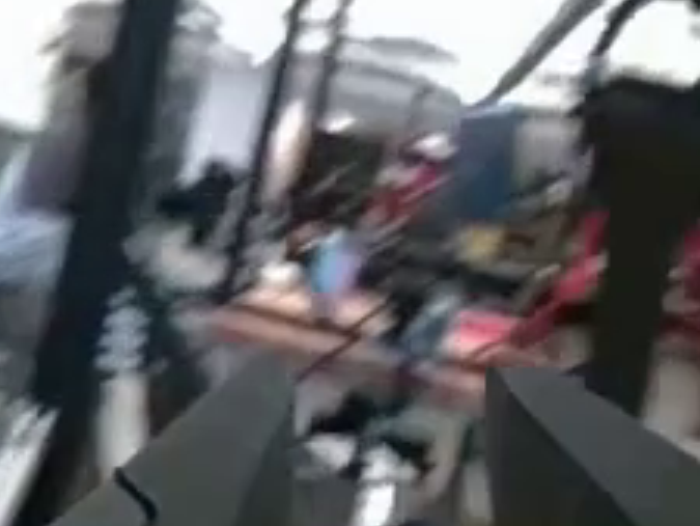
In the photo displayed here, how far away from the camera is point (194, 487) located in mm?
73

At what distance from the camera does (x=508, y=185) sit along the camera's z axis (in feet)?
10.916

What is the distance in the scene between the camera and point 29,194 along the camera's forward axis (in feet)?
8.016

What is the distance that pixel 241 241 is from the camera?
2.097m

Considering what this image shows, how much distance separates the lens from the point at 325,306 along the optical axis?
2.176 metres

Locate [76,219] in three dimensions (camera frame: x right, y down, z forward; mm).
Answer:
(-181, -29, 659)

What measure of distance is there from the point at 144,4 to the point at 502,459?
0.600 meters

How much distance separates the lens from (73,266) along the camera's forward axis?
66.1cm

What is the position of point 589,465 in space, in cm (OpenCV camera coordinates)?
(1.8, 1.6, 8.0)

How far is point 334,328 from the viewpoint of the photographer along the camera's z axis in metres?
2.067

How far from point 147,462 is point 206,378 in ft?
1.960

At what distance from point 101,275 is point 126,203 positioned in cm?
5.0

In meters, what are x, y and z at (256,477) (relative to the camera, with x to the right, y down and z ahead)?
(-0.007, 0.016, 0.076)

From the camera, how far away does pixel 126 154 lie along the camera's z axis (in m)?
0.656

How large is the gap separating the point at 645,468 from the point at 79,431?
639mm

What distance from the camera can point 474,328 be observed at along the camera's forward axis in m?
2.401
